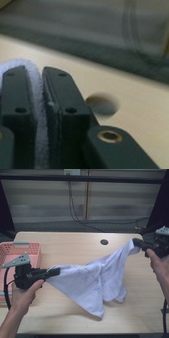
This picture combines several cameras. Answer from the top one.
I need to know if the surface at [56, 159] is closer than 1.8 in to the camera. no
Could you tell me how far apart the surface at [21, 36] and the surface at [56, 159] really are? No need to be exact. roughly 70 in
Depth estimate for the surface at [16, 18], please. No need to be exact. roughly 76 in
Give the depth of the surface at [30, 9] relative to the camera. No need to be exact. roughly 80 in
